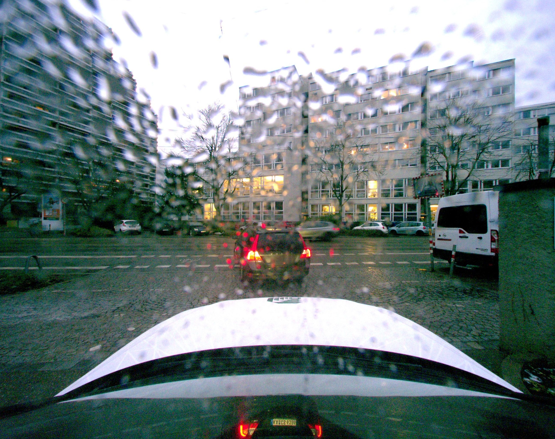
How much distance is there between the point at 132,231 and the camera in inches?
804

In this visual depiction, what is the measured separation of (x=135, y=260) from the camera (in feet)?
27.7

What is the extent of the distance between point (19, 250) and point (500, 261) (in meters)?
17.4

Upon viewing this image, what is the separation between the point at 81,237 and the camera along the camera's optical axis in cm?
1837

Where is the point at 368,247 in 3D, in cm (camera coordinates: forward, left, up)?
(1214, -510, -167)

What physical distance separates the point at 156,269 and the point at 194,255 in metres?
2.15

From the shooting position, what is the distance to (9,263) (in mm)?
7752

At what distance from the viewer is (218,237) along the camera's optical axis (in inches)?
719

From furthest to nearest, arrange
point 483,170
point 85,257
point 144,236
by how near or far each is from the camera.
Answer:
point 483,170 > point 144,236 > point 85,257

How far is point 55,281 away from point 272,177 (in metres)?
26.4

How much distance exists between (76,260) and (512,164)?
49.5 meters

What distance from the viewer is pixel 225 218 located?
33956mm

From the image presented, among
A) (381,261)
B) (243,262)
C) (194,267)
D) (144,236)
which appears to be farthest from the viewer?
(144,236)

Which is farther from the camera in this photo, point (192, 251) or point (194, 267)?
point (192, 251)

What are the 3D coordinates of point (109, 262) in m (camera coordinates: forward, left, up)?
(8.10, 6.69, -1.69)

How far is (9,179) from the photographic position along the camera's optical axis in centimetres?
3701

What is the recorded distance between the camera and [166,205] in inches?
988

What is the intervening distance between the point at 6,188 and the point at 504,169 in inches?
3247

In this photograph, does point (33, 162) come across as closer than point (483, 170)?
No

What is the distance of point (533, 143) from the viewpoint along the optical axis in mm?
2379

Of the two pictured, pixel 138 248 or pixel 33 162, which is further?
pixel 33 162

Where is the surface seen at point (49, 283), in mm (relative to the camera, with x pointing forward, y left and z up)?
(5296, 5925, -1631)

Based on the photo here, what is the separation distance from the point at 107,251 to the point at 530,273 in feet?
53.1
